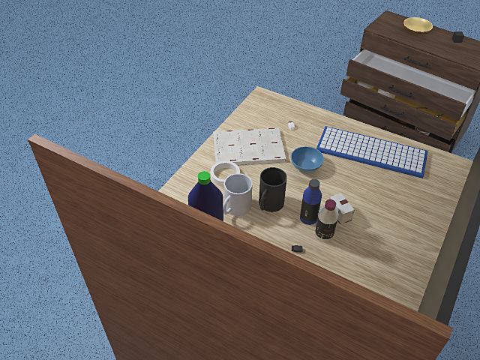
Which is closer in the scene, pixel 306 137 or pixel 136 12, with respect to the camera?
pixel 306 137

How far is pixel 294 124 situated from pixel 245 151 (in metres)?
0.223

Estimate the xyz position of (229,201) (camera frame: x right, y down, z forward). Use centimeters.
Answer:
(-3.0, 6.3, 147.0)

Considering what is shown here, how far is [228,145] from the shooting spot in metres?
1.698

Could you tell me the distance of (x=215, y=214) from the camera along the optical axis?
48.85 inches

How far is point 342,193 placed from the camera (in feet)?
5.165

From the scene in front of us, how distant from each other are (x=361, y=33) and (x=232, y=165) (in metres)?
2.460

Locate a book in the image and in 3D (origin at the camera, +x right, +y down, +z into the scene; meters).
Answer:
[249, 146], at (0.032, -0.114, 1.696)

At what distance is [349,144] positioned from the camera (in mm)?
1711

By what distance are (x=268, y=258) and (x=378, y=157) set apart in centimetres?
94.2

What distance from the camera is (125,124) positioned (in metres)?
2.935

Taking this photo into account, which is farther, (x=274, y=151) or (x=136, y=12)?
(x=136, y=12)

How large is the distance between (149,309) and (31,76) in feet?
8.161

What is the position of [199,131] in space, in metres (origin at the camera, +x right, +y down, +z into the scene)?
(-0.233, -0.281, 2.893)

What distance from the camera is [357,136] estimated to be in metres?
1.734

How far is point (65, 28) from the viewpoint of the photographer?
367.9 centimetres

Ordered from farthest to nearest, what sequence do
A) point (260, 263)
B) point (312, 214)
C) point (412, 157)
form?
point (412, 157)
point (312, 214)
point (260, 263)

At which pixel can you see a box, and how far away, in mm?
(343, 208), 1464 mm

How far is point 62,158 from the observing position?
3.283 feet
